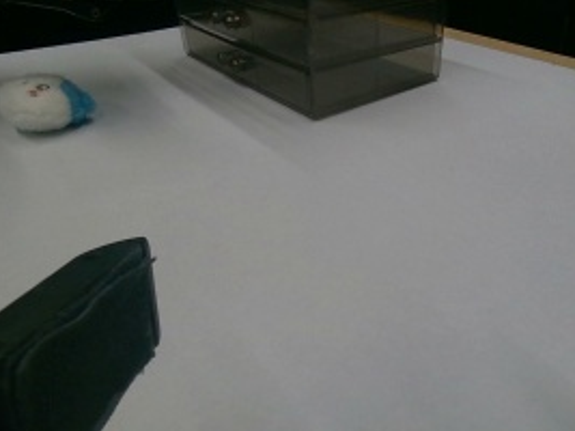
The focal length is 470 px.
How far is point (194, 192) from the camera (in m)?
0.26
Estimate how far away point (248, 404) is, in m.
0.15
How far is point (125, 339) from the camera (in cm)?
7.6
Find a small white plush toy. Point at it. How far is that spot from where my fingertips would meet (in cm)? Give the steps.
Where the fingertips would meet: at (380, 249), depth ~ 11.2 cm
Small white plush toy: at (41, 102), depth ~ 31.8 cm
Ahead = object depth - fingertip depth = 31.8 - 11.2 = 20.6 cm
Right of the fingertips ~ -21.5 cm
Down from the fingertips ~ -8.8 cm
Distance = sqrt(ahead**2 + right**2 + down**2) = sqrt(20.6**2 + (-21.5)**2 + (-8.8)**2) = 31.0 cm
